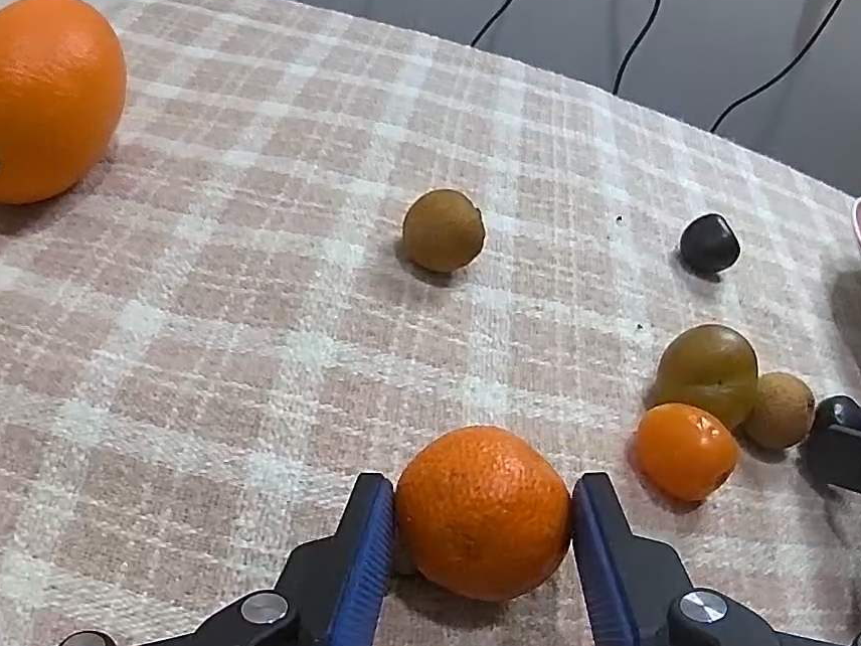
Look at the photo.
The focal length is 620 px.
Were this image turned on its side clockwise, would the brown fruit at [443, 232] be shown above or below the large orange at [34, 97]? below
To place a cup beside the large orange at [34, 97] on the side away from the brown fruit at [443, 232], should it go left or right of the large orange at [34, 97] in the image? left
